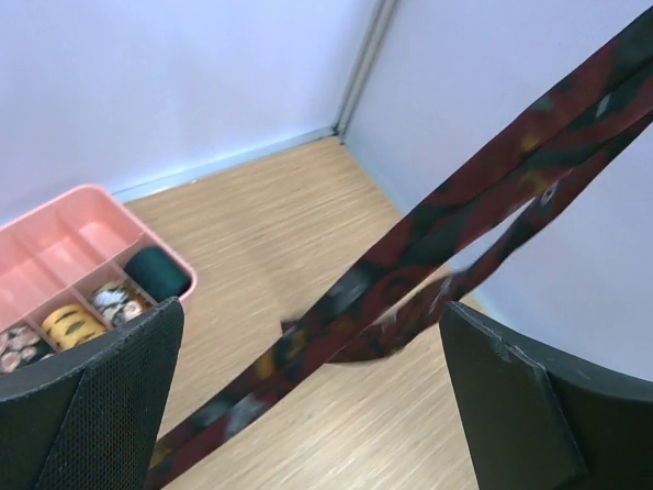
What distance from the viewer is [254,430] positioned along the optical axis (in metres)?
0.575

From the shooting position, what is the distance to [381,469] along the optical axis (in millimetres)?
591

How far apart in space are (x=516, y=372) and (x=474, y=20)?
0.710m

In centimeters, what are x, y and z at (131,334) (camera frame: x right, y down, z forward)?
(-5.0, 2.3, 10.9)

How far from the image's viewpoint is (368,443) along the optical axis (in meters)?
0.606

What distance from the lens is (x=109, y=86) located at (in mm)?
577

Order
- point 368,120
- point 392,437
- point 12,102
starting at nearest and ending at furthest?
point 12,102 < point 392,437 < point 368,120

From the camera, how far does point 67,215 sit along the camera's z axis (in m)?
0.622

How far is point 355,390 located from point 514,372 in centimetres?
58.2

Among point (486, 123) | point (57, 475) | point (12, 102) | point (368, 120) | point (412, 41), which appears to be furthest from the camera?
point (368, 120)

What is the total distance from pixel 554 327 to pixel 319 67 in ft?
2.091

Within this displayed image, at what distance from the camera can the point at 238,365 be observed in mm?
618

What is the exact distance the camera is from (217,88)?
696 mm

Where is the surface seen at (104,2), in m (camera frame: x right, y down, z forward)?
(-0.256, -0.279, 0.495)

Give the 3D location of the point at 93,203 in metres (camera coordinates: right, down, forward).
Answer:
(-0.348, -0.062, 0.640)

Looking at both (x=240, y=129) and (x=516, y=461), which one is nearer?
(x=516, y=461)

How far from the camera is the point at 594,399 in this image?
6.6 cm

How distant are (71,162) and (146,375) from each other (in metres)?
0.631

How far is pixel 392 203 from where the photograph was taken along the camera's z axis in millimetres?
882

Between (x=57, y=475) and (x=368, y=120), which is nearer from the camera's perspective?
(x=57, y=475)

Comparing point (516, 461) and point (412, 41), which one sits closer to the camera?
point (516, 461)

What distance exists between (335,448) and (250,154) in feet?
1.817

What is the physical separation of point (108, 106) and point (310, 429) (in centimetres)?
53.2
